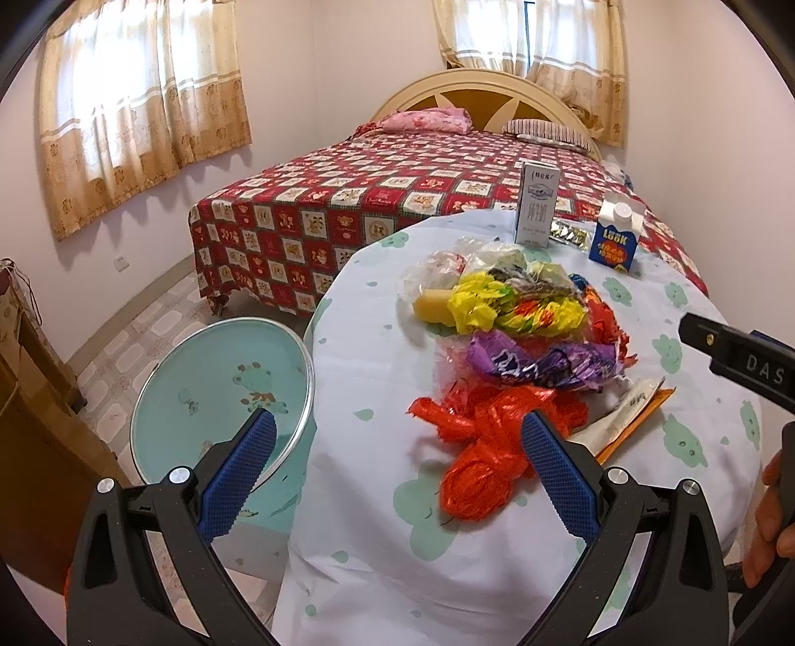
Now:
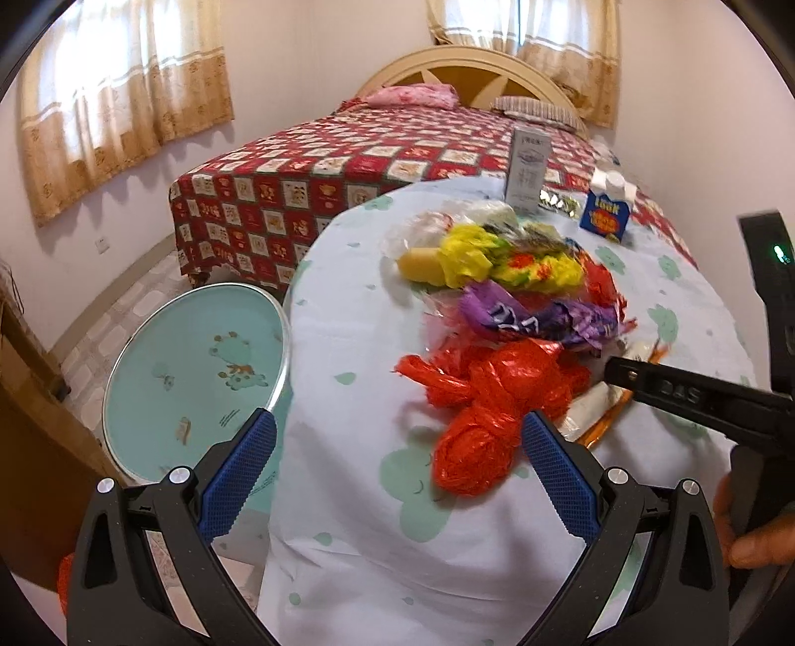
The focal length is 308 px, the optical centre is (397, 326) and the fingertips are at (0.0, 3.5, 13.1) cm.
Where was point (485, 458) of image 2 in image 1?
[486, 489]
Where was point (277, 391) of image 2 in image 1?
[301, 424]
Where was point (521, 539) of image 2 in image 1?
[516, 560]
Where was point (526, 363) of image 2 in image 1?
[523, 407]
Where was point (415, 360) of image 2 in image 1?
[426, 401]
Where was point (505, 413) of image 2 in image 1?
[504, 450]
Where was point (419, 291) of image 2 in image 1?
[433, 333]
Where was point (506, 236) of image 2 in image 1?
[513, 281]
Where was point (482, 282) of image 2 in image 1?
[488, 332]
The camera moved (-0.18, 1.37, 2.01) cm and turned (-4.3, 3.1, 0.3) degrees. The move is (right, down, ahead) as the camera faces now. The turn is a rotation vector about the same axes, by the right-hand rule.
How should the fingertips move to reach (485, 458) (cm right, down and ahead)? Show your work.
Match in image 1: (486, 489)
Lens distortion: too large to triangulate
Depth ≈ 12.9 cm
Right of the camera ≈ 4.1 cm
Down from the camera ≈ 6.1 cm
Offset = (right, down, depth) - fingertips = (4.1, 6.1, 12.9) - (0.0, 3.5, 13.1) = (4.1, 2.6, -0.2) cm
If I closed now, would that point be between the fingertips? no
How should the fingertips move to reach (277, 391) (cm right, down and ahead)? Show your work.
Match in image 1: (301, 424)
Lens distortion: too large to triangulate
Depth ≈ 19.7 cm
Right of the camera ≈ -8.3 cm
Down from the camera ≈ 4.5 cm
Offset = (right, down, depth) - fingertips = (-8.3, 4.5, 19.7) - (0.0, 3.5, 13.1) = (-8.3, 1.0, 6.6) cm
If I closed now, would that point be between the fingertips? no
